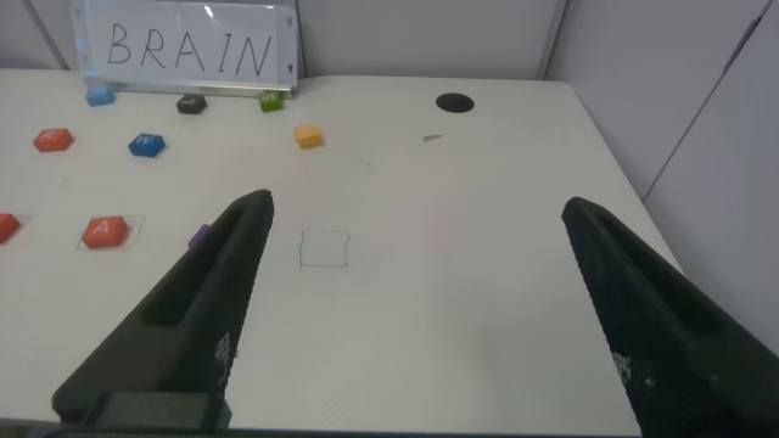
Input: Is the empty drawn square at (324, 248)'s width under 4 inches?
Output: Yes.
